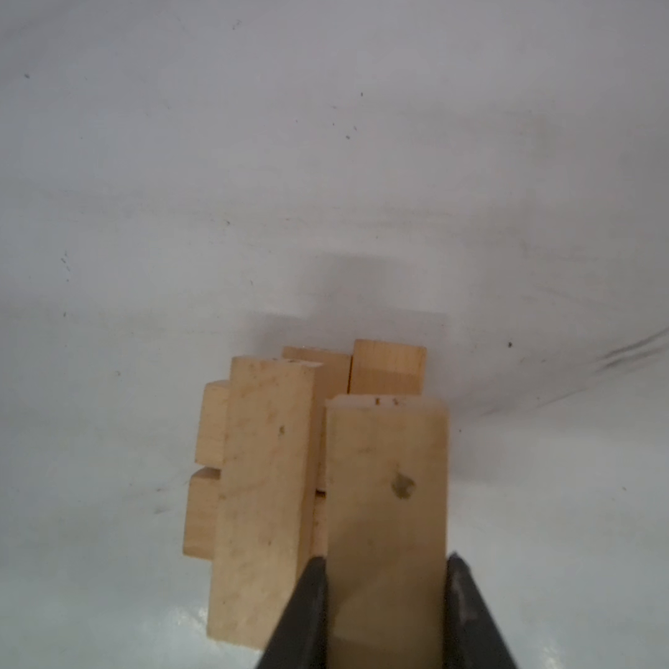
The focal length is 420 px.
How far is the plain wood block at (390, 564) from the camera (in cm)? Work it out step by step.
Physical size ≈ 2.4 cm
Opposite edges: (327, 564), (445, 565)
Size in the image = √((445 - 327)² + (565 - 564)²) = 118 px
Distance = focal length × physical size / size in the image = 420 × 2.4 / 118 = 8.5 cm
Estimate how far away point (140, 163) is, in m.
0.164
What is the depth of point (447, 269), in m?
0.151
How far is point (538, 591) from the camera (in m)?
0.149
